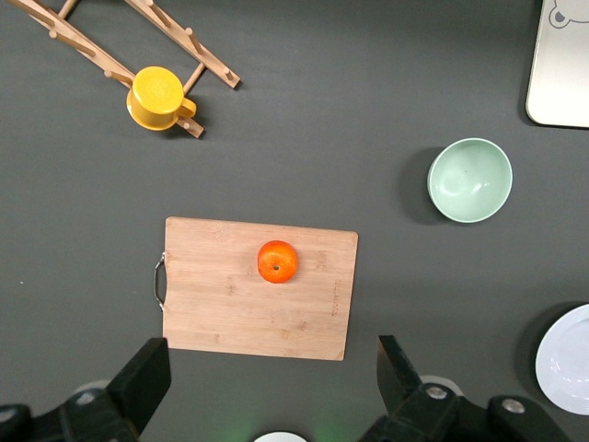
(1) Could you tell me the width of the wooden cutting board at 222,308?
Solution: 32.9 cm
